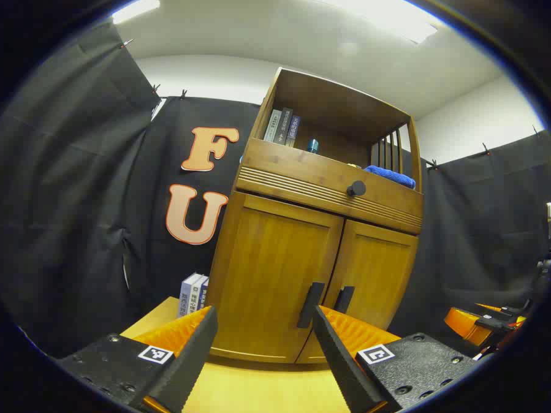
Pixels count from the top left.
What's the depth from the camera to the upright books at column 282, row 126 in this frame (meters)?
That's 0.677 m.

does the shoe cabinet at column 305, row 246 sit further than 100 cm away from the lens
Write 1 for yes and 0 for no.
0

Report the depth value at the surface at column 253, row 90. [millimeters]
1108 mm from the camera.

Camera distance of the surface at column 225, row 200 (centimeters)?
I'd say 93.8 cm.

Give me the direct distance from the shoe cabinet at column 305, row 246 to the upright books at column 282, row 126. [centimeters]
50.4 cm or so.

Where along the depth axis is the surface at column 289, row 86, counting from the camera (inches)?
I'd estimate 26.4 in.

